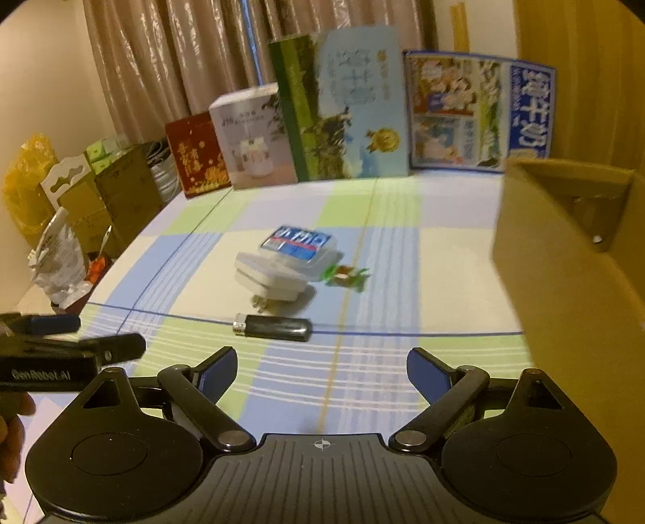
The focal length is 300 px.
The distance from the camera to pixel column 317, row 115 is 44 centimeters.
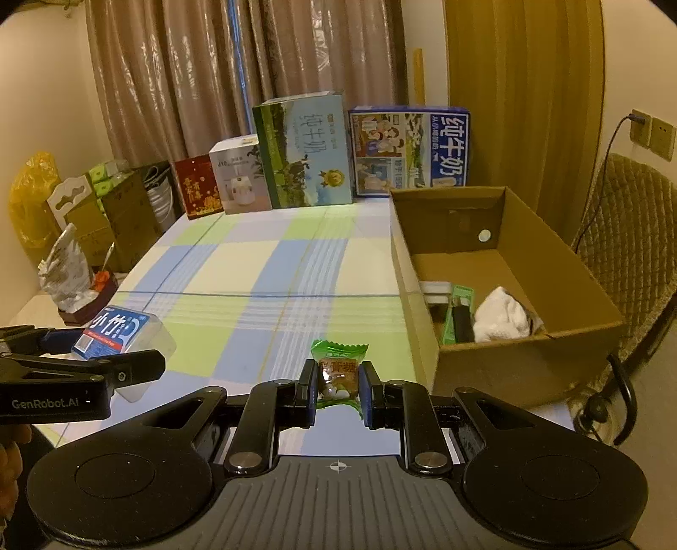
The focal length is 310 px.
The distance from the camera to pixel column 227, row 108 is 138 centimeters.
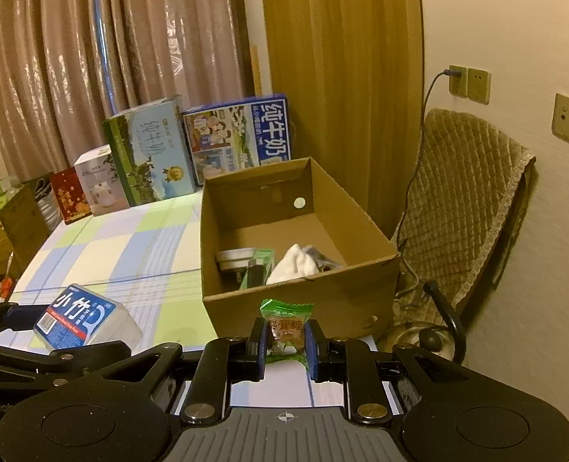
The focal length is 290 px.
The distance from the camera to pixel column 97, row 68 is 121 centimeters.
